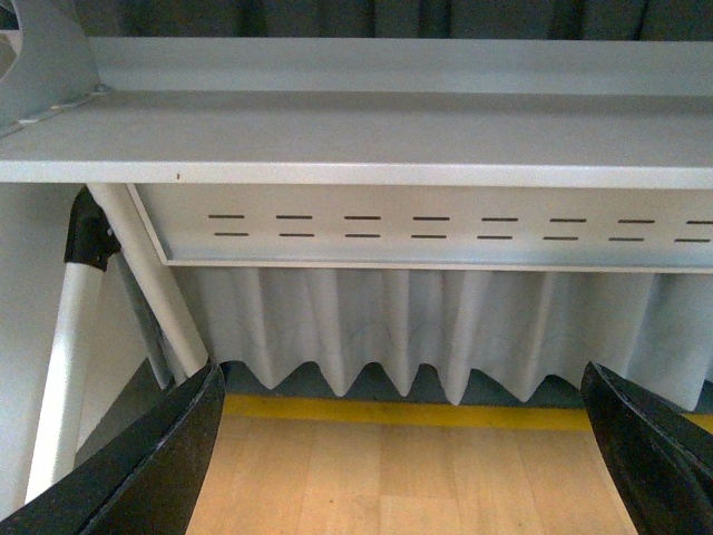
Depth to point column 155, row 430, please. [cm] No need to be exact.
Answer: 8 centimetres
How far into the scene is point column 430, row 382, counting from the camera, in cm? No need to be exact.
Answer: 82 centimetres
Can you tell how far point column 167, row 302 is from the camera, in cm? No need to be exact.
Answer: 62 centimetres
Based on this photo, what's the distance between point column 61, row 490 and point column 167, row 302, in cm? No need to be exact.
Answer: 60 centimetres
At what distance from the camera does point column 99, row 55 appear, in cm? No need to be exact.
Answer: 54 centimetres
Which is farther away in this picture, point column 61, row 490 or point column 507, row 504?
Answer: point column 507, row 504
